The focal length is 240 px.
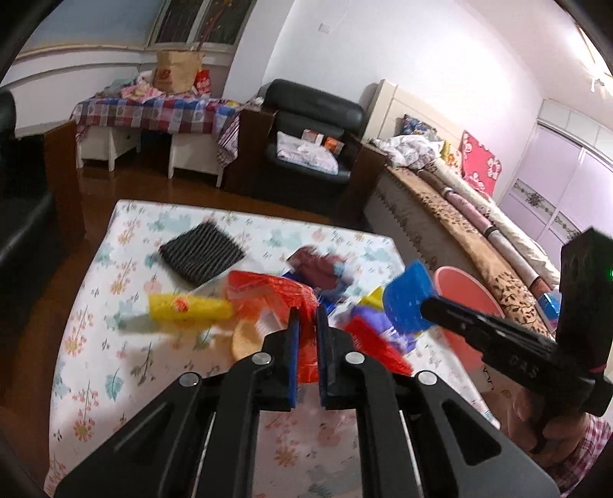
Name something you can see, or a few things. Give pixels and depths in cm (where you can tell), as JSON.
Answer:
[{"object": "black foam net", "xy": [202, 252]}, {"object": "yellow wrapper", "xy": [188, 306], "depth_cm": 17.8}, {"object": "red plastic bag", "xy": [267, 290]}, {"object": "floral tablecloth", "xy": [107, 344]}, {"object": "blue foam net", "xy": [408, 301]}, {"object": "pink bucket", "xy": [464, 290], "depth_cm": 44.4}]

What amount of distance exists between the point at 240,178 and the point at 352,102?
3.769 ft

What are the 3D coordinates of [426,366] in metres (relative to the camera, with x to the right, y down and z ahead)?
(0.161, 0.154, 0.261)

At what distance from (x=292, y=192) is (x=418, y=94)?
1561mm

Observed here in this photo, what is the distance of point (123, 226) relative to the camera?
0.855ft

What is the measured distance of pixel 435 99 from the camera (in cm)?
163.3

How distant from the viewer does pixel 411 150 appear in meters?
1.357

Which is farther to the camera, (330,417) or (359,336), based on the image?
(359,336)

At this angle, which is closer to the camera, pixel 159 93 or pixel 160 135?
pixel 159 93

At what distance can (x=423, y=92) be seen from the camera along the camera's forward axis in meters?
1.600

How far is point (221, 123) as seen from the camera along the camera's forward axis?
111.8 cm

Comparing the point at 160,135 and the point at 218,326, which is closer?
the point at 218,326

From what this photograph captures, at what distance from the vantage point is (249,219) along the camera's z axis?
1.205 ft

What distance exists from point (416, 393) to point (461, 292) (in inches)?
19.69

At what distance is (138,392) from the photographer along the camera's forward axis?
0.447 feet

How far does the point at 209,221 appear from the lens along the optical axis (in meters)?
0.316

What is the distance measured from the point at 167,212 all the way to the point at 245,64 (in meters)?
1.739

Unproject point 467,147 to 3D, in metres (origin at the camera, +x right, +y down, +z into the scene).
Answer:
(1.635, -1.070, 1.819)
